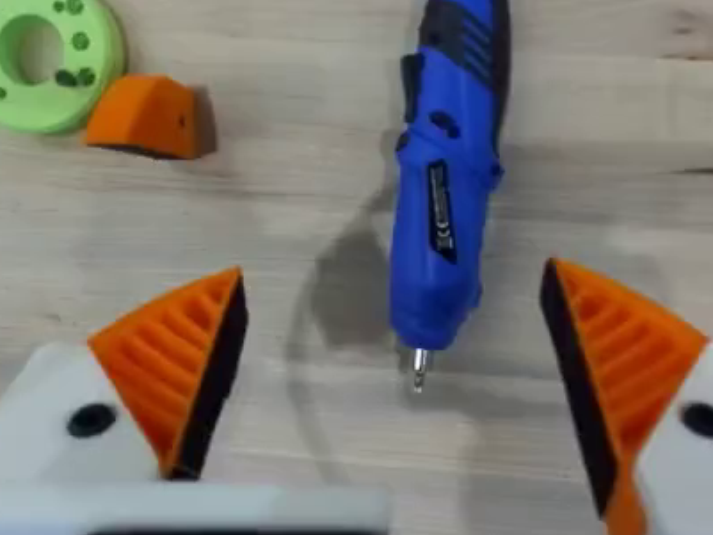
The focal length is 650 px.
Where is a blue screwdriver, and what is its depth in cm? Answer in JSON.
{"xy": [456, 71], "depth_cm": 32.2}
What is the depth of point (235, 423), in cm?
37.9
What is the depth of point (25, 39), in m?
0.368
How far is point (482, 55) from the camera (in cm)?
32.3
